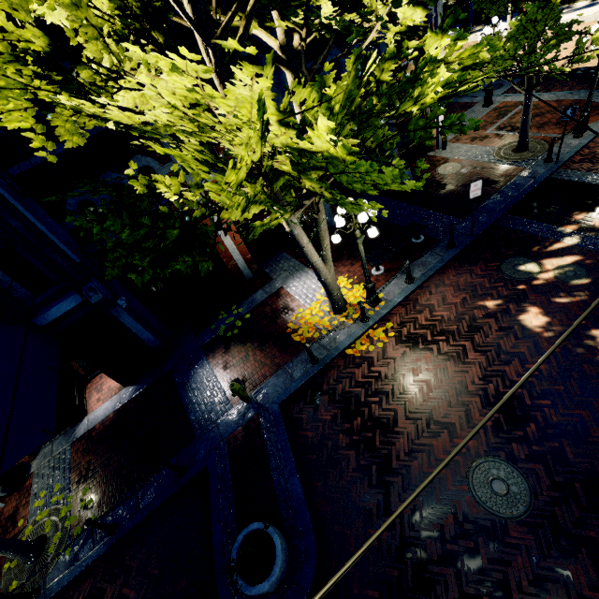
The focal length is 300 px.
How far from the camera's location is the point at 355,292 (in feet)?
33.0

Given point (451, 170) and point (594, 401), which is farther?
point (451, 170)

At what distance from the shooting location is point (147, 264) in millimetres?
3994

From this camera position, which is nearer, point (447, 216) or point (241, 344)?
point (241, 344)

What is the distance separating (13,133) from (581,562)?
567 inches

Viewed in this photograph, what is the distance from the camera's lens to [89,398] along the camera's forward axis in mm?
10984

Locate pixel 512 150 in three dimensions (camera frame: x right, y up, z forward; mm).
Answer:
(8964, 6285, 12609)

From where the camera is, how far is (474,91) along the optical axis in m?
4.33

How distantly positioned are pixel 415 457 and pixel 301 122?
6.83 m

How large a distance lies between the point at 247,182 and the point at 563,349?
25.7ft

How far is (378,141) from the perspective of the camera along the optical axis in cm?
566

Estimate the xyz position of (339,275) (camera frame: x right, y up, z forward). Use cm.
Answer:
(146, 87, 1096)

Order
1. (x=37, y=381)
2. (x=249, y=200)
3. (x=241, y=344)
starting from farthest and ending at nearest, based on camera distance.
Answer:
(x=241, y=344), (x=37, y=381), (x=249, y=200)

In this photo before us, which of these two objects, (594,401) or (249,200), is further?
(594,401)

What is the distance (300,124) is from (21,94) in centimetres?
375

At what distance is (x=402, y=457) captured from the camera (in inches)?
256

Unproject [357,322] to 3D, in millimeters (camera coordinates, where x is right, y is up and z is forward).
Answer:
(1772, -706, 9219)

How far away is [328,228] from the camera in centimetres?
1326

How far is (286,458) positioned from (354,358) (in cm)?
313

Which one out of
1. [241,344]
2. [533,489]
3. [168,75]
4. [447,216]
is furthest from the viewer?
[447,216]

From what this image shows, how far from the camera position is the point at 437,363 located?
7.66m

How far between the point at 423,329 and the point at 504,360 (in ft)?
6.57

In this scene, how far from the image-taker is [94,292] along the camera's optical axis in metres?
8.47
